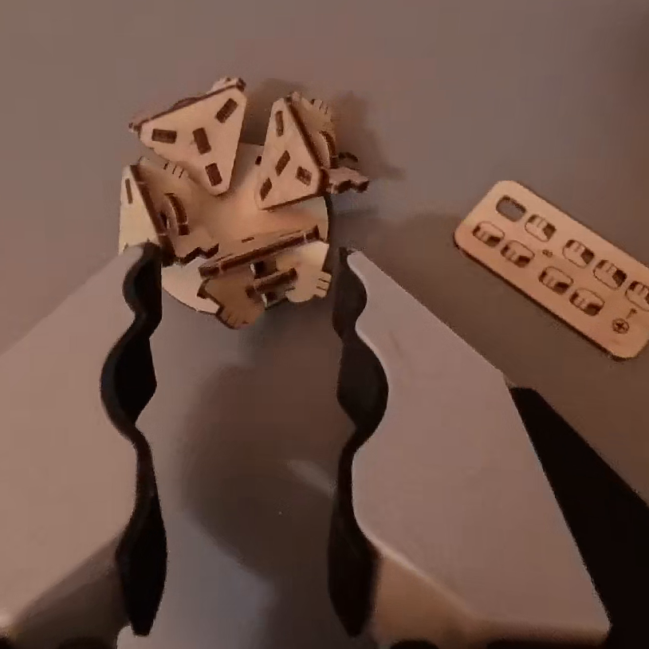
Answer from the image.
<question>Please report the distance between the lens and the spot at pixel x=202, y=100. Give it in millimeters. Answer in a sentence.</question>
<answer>The depth of the spot at pixel x=202, y=100 is 163 mm.</answer>
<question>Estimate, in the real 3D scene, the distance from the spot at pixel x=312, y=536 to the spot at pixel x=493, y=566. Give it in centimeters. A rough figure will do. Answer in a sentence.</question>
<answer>From the spot at pixel x=312, y=536 to the spot at pixel x=493, y=566 it is 9 cm.</answer>
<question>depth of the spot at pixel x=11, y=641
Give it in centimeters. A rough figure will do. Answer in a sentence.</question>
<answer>The range from the camera to the spot at pixel x=11, y=641 is 6 cm.</answer>
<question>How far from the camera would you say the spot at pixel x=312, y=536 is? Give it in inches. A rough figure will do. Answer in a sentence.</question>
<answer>Along the camera's viewing axis, the spot at pixel x=312, y=536 is 6 in out.</answer>
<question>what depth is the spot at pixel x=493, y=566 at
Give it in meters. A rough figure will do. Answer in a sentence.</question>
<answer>Relative to the camera, the spot at pixel x=493, y=566 sits at a depth of 0.07 m.</answer>
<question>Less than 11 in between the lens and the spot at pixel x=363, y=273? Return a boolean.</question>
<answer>true</answer>
